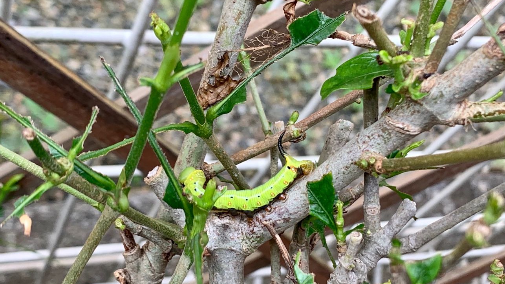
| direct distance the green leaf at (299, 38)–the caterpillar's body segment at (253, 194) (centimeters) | 6 |
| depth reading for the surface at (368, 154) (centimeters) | 23 |
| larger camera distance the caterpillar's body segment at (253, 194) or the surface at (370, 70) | caterpillar's body segment at (253, 194) |
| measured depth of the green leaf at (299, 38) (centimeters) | 23 |
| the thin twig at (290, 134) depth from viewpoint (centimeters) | 26 |
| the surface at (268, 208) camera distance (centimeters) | 25 |
